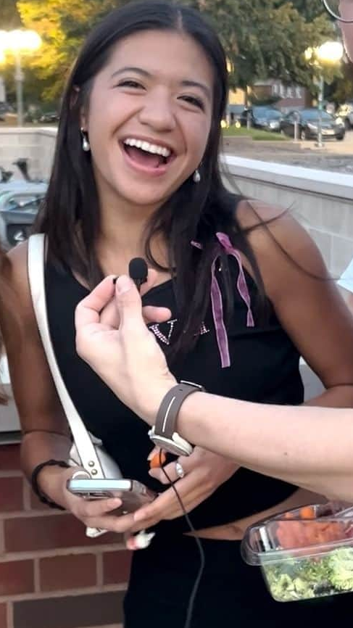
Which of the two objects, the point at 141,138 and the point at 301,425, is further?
the point at 141,138

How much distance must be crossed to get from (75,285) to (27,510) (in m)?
0.62

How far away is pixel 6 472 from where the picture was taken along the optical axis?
2.14 meters

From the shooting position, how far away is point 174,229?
189 cm

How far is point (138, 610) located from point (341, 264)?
9.41 m

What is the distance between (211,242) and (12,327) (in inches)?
16.1

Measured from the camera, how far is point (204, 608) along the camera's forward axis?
1.74 m

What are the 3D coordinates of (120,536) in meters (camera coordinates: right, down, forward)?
(-0.13, 0.50, 2.21)

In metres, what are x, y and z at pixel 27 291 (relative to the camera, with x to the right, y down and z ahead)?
(-0.29, -0.04, 1.88)

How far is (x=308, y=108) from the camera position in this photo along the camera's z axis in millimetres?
48118

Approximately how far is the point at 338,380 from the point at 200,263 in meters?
0.35

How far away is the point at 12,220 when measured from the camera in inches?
363

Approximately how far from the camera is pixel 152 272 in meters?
1.86

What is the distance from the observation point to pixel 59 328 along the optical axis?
179 cm

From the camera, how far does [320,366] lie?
1857mm

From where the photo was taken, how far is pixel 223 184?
1980mm

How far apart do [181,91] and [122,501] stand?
763 millimetres

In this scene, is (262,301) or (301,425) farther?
(262,301)

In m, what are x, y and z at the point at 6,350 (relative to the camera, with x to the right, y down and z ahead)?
(-0.33, 0.07, 1.89)

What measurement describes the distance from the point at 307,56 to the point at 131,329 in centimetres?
3402

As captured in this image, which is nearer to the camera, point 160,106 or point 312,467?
point 312,467
